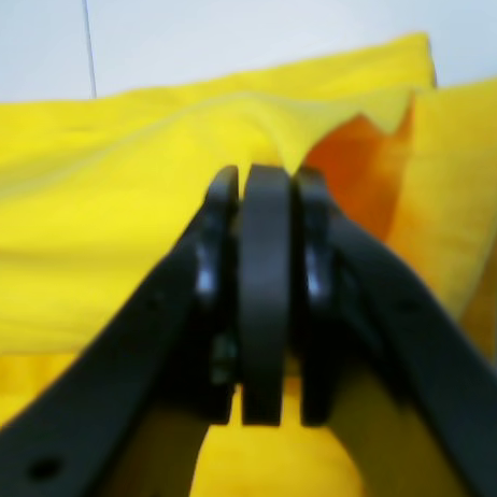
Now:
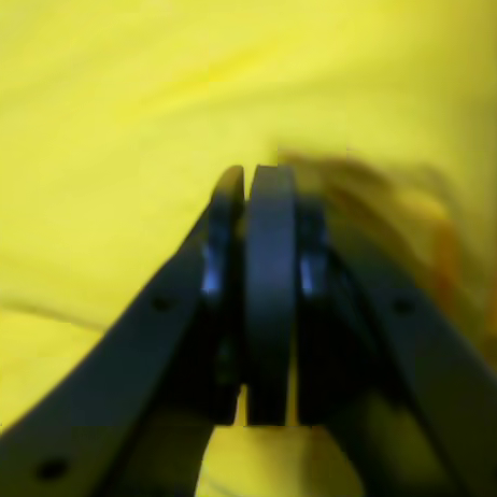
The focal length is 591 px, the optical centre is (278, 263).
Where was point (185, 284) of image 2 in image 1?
on the gripper
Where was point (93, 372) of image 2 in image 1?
on the gripper
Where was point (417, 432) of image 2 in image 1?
on the gripper
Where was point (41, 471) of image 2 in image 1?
on the gripper
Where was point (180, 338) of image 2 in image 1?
on the gripper
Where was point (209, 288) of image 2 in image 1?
on the gripper
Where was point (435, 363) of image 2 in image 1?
on the gripper
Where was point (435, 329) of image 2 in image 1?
on the gripper
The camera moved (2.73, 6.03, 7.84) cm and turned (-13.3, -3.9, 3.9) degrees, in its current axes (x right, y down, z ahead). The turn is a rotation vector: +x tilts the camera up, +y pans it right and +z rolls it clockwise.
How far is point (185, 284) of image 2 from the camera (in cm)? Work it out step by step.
Same point in image 1: it moves with the camera, so can't triangulate
Depth by eye ≈ 8.7 cm
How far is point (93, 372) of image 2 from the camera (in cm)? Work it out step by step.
Same point in image 1: it moves with the camera, so can't triangulate
Depth by eye ≈ 7.1 cm
